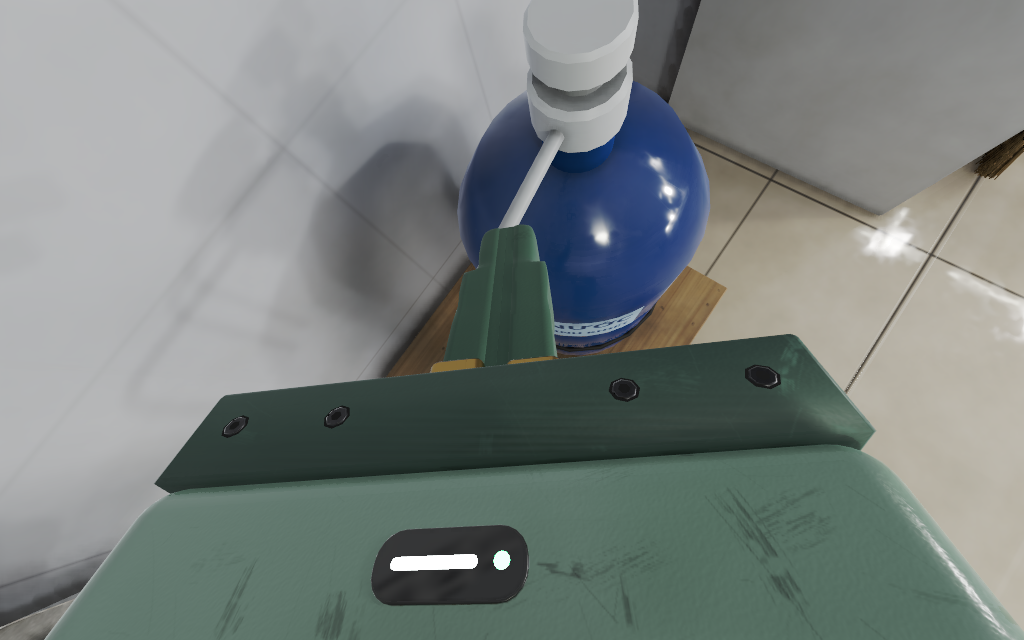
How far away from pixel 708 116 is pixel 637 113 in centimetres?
137.3

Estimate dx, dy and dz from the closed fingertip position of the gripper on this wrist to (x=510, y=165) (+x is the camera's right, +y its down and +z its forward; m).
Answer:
(-0.001, -0.112, 0.186)

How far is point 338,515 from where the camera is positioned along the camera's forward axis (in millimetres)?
51

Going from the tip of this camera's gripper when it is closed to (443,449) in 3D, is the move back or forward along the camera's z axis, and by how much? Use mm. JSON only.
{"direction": "back", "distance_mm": 93}

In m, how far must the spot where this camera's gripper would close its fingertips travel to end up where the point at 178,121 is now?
0.296

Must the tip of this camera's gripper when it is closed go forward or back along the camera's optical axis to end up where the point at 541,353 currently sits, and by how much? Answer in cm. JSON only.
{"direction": "back", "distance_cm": 6.3}

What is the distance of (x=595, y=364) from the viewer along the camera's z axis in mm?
65

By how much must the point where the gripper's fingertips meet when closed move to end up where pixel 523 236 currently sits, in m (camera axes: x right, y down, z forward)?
(0.004, -0.001, -0.016)

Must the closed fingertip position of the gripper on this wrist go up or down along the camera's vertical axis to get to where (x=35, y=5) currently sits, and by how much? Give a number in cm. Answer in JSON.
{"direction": "up", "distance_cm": 13.8}

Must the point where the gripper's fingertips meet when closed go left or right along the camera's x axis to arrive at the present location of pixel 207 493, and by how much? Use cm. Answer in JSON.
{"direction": "left", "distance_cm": 4.9}

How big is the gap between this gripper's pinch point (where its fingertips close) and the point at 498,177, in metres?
0.218

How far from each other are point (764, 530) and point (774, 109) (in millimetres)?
1617

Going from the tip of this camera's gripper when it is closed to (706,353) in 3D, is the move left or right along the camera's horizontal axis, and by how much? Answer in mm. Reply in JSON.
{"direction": "right", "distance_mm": 33}

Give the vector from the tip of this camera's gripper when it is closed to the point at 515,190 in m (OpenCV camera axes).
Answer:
(0.003, -0.087, 0.181)

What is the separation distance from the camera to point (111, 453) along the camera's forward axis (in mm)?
374

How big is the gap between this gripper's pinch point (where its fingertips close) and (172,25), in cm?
29.0

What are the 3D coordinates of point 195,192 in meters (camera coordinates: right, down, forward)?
(-0.261, -0.105, 0.305)

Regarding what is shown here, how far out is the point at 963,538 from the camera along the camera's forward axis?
1.089m

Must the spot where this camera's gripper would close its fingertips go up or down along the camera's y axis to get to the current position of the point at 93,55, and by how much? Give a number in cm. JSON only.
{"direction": "up", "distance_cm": 13.0}

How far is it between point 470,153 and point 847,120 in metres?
1.249
